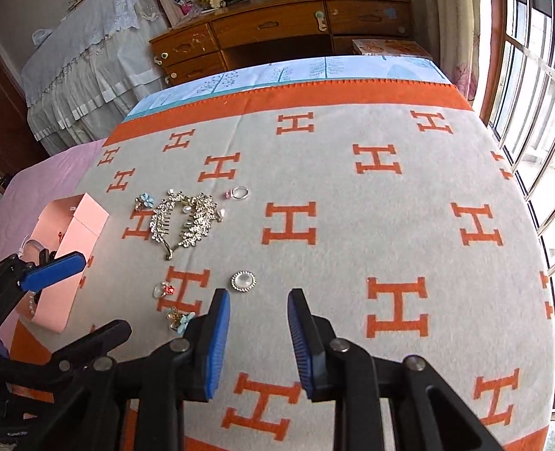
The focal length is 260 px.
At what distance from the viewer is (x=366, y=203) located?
0.710ft

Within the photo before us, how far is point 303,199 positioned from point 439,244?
5.00 inches

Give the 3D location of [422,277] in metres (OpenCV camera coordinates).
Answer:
(0.110, 0.038, 0.169)

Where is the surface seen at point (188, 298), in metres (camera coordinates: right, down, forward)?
(-0.075, 0.061, 0.202)

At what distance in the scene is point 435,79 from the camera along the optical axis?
0.317 metres

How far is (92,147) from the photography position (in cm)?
74.9

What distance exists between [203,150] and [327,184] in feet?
0.568

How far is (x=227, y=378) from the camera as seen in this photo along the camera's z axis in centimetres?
15.9

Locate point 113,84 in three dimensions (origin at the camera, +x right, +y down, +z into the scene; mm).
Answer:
(-865, -771, 1029)

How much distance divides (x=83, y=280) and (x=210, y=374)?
0.899ft

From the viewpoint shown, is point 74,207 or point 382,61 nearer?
point 74,207

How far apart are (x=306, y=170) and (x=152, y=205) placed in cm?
18.0

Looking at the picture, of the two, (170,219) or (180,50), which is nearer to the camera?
(170,219)

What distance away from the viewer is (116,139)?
42.3 centimetres

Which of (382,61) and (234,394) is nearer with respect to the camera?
(234,394)

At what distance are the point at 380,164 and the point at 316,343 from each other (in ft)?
0.677

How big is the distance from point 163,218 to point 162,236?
18mm

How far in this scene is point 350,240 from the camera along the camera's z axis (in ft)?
0.657

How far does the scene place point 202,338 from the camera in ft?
0.265

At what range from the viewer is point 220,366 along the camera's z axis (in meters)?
0.081

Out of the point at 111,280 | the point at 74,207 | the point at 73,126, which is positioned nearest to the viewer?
the point at 111,280

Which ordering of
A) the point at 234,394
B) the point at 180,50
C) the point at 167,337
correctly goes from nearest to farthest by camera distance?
1. the point at 234,394
2. the point at 167,337
3. the point at 180,50

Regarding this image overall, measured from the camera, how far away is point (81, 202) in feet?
0.810
